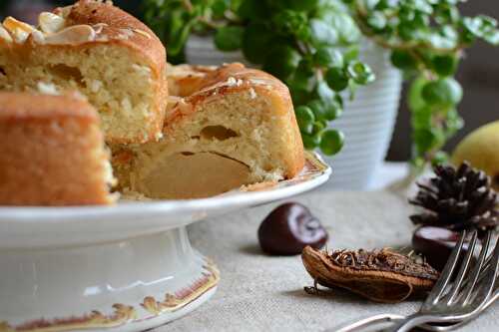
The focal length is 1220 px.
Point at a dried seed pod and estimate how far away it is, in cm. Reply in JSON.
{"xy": [370, 273], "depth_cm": 50.5}
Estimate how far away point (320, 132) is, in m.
0.60
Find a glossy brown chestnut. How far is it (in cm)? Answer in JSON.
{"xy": [290, 230], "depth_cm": 58.7}
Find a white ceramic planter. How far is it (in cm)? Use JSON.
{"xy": [355, 118], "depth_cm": 70.0}
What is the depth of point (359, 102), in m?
0.70
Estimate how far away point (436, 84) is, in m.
0.70
